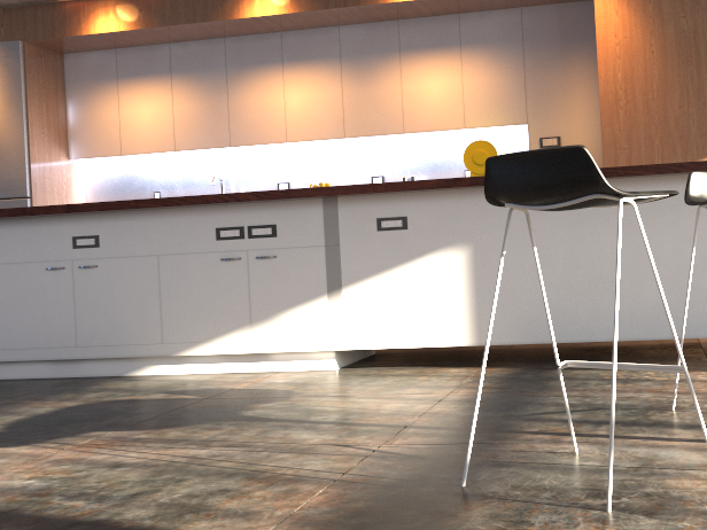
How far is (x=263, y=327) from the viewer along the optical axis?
5.47 metres

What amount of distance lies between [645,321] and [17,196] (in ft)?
17.5

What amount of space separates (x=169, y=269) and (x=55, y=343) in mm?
804

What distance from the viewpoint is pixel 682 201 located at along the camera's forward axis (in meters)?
4.84

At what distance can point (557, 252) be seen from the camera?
198 inches

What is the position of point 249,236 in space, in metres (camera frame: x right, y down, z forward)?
(-0.55, -0.15, 5.48)

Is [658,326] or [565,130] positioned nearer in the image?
[658,326]

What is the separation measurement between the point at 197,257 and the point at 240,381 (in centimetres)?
79

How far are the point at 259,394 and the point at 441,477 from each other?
6.73ft

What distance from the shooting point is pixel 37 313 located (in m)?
5.85

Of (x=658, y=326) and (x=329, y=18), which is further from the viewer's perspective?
(x=329, y=18)

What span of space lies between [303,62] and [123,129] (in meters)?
1.65

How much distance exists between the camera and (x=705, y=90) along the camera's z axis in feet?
22.2

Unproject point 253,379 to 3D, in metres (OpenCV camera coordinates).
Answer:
(-0.50, 0.58, 5.22)

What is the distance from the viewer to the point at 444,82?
7.85 m

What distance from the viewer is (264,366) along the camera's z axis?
218 inches

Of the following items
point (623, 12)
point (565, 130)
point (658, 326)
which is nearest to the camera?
point (658, 326)

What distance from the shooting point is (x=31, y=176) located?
8.26m

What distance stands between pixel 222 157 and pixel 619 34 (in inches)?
137

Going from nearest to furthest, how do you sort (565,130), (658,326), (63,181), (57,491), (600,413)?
(57,491) → (600,413) → (658,326) → (565,130) → (63,181)

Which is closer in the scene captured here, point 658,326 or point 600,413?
point 600,413

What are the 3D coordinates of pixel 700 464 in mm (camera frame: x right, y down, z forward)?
(913, 524, 2618)

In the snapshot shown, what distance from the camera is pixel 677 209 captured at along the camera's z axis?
485 cm
